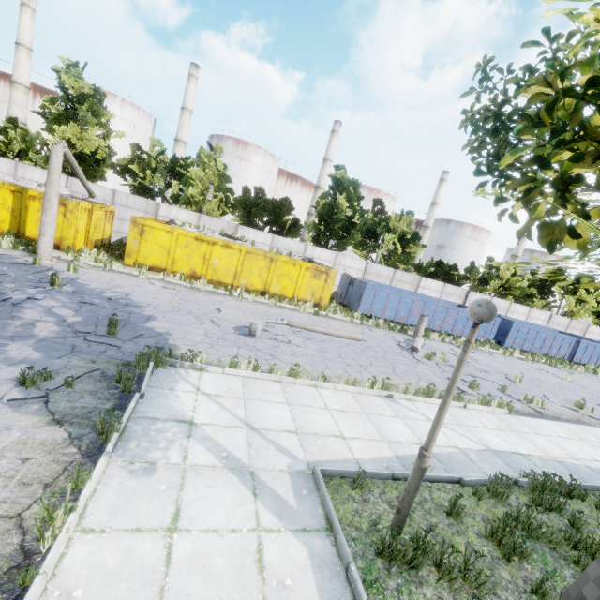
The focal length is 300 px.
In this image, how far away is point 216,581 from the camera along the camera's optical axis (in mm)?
3076

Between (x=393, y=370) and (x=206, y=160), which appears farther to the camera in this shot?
(x=206, y=160)

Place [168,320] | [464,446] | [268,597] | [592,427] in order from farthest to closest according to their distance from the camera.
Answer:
[592,427]
[168,320]
[464,446]
[268,597]

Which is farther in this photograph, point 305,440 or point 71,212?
point 71,212

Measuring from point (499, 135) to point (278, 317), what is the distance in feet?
37.3

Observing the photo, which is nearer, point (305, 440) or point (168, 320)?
point (305, 440)

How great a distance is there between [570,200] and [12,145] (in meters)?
40.1

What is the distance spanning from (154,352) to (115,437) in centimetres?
254

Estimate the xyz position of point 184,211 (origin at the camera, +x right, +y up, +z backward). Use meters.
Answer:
(-8.68, 6.64, -22.50)

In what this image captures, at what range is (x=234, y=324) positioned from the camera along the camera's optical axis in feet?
36.6

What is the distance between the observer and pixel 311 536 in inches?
151

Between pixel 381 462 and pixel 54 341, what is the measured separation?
7.40m

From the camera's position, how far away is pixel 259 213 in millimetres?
28391

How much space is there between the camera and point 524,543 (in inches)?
173

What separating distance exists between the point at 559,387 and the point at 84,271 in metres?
23.8

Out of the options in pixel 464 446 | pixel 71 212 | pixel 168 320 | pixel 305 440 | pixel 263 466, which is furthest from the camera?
pixel 71 212

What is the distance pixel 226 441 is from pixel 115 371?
2933mm

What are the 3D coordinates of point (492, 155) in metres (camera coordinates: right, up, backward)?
(2.33, 1.75, -3.63)

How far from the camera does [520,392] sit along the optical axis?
41.1ft

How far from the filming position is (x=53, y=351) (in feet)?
20.7

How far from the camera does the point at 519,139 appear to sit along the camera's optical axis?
3.31 m

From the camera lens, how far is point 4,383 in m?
4.99

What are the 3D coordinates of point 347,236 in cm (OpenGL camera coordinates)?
(439, 586, -2780)
